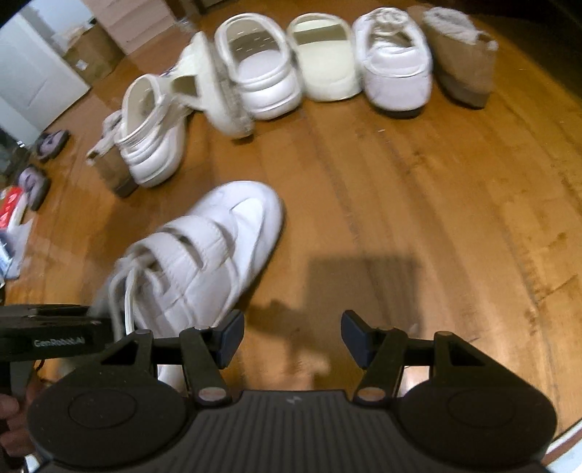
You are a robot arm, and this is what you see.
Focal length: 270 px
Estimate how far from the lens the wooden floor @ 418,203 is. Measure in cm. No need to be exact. 24
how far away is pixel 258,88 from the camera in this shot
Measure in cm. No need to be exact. 28
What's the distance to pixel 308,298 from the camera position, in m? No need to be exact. 0.24
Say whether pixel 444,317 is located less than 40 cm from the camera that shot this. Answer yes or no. yes
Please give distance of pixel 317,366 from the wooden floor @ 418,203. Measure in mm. 175
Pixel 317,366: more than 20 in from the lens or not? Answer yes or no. no
